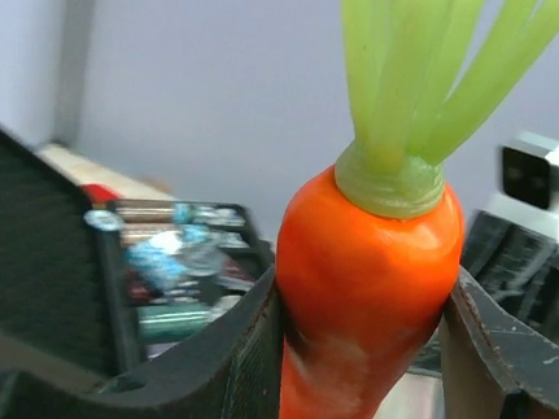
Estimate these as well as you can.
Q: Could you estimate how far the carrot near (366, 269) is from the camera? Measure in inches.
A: 4.3 in
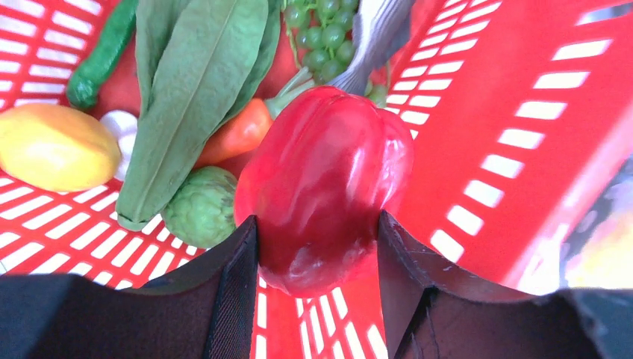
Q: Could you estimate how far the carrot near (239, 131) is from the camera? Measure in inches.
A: 11.2 in
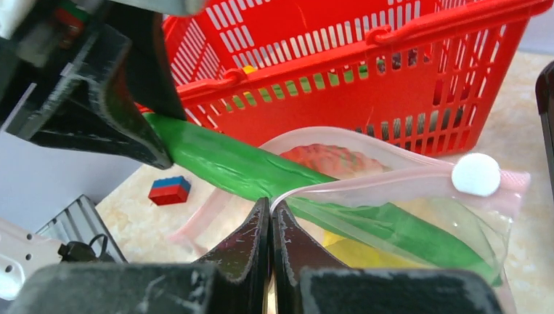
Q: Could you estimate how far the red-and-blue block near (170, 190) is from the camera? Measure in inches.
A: 22.3 in
